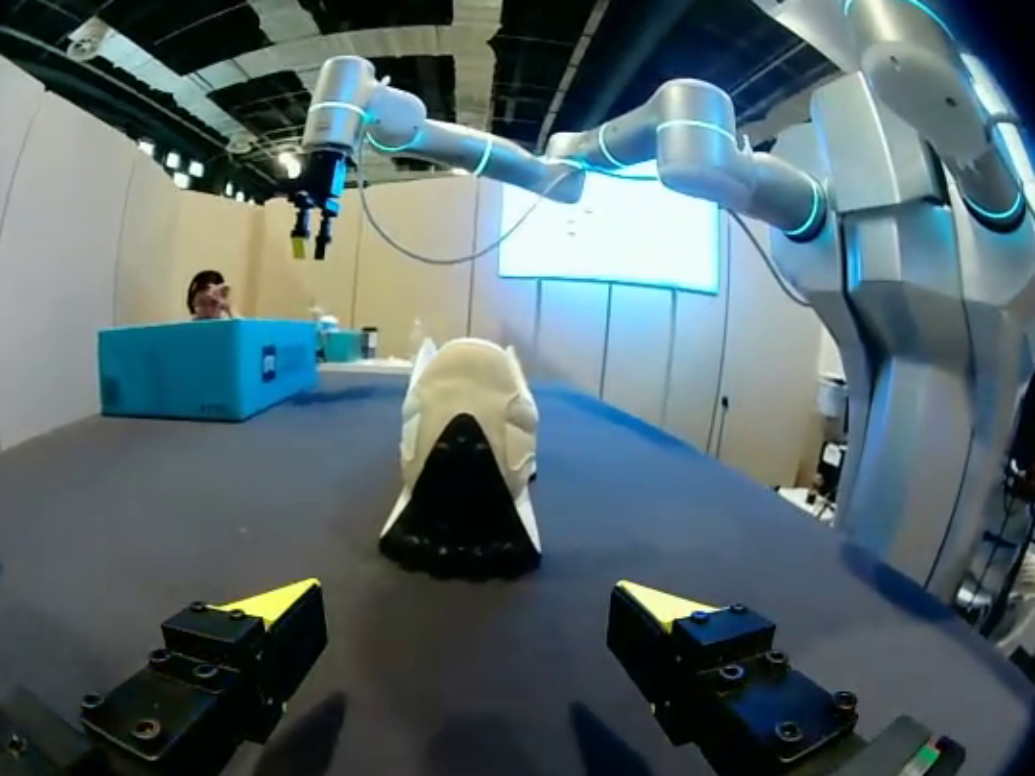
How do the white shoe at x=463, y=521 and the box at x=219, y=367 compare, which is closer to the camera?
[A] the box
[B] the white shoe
B
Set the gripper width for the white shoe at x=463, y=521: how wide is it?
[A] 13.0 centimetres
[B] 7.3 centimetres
B
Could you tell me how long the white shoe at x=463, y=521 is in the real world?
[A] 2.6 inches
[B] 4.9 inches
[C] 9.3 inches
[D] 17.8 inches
B
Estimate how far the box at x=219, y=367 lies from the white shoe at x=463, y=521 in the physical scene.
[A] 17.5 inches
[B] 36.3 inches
A
